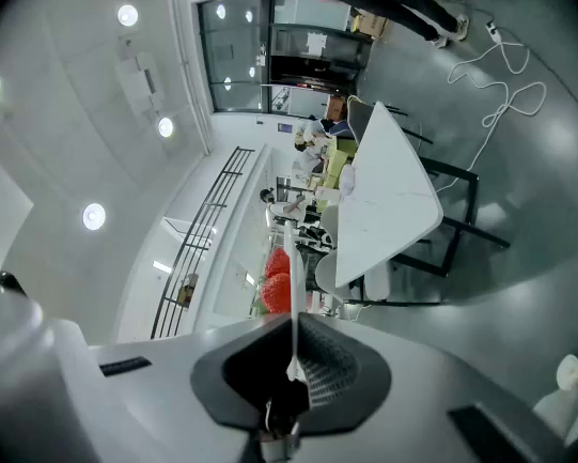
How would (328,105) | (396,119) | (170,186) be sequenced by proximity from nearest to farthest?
(396,119)
(328,105)
(170,186)

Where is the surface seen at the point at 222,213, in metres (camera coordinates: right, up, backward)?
(-1.841, 0.507, -4.319)

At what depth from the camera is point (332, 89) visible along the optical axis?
3.625 meters

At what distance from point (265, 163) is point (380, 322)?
5.292m

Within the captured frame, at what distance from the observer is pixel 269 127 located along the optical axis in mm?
4834

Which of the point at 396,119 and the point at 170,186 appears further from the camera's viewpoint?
the point at 170,186

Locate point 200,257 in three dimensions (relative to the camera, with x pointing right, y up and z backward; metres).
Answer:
(-2.171, -0.620, -3.666)

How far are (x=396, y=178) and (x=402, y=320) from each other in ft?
4.635

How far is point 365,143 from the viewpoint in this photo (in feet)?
2.478

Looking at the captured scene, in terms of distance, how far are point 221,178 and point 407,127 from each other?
5089mm

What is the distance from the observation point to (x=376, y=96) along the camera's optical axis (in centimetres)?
236.6

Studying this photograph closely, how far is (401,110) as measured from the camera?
5.171 feet

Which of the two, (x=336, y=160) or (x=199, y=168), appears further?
(x=199, y=168)

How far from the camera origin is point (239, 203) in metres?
4.277

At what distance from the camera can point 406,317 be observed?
3.741 feet

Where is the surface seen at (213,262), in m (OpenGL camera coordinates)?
(-1.698, -0.688, -3.405)

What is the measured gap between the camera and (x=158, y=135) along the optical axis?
3425 millimetres

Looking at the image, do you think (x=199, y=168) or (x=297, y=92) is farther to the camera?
(x=199, y=168)

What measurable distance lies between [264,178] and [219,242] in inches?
114.31

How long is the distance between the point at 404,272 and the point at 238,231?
3618mm

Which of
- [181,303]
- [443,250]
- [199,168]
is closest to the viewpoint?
[443,250]

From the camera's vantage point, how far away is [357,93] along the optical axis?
11.668ft

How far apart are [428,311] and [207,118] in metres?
7.053
